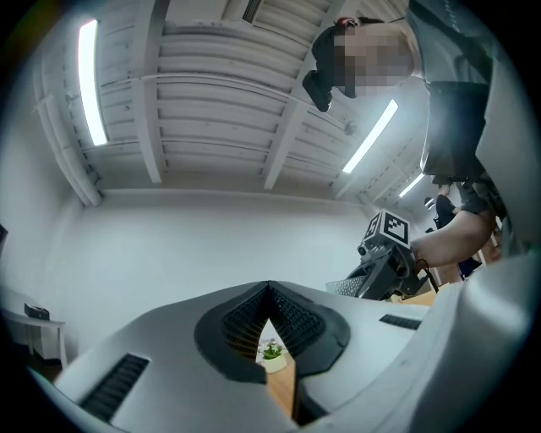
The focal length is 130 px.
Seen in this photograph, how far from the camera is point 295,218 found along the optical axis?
77.59 inches

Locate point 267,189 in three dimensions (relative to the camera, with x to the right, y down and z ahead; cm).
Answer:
(-2.8, -38.9, 193.2)

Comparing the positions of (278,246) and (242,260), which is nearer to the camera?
(242,260)

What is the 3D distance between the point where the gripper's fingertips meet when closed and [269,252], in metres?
1.494

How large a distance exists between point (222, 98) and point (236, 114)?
236 millimetres

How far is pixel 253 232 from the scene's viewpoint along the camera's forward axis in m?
1.637

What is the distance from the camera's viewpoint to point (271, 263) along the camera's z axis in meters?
1.471

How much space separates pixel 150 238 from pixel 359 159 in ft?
9.072

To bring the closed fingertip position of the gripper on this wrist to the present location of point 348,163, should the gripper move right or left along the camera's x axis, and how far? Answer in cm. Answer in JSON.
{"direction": "right", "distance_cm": 99.6}

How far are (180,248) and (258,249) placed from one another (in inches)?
36.18

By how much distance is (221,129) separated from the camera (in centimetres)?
131.6

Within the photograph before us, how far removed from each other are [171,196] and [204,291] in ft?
4.444

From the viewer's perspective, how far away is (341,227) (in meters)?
2.182

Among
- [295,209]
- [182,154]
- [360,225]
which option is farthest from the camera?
[360,225]

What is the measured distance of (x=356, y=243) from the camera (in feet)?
6.795

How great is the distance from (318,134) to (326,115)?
284mm

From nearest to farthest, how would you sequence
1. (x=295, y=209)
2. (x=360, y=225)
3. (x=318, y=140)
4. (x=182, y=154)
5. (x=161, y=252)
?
(x=161, y=252)
(x=182, y=154)
(x=318, y=140)
(x=295, y=209)
(x=360, y=225)

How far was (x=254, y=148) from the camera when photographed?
1.619 metres

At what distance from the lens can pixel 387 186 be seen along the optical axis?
2498 millimetres

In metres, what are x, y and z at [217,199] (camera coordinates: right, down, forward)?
(-0.746, -0.220, 1.767)

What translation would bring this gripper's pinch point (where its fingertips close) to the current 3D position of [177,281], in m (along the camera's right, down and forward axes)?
(-0.960, 0.638, 0.955)

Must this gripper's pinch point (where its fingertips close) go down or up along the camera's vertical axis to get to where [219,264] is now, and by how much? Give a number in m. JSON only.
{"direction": "down", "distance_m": 0.499}

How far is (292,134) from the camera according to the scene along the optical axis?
4.307 feet

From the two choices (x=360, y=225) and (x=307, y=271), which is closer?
(x=307, y=271)

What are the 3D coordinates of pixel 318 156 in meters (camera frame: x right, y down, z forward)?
(0.800, -0.943, 1.918)

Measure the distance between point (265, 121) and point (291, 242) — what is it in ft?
5.218
